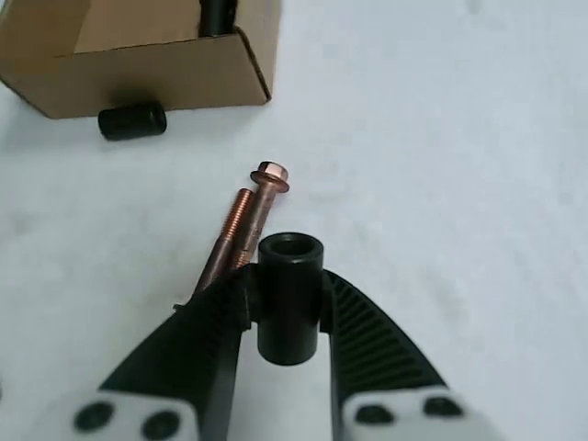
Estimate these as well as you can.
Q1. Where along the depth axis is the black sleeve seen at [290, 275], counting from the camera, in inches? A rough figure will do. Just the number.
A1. 5

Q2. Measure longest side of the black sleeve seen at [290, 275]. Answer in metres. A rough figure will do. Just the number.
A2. 0.04

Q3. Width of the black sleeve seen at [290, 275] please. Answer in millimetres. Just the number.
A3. 19

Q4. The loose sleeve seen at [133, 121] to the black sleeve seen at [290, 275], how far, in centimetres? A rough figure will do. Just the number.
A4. 16

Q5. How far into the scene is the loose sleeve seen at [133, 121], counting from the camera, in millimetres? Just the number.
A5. 238

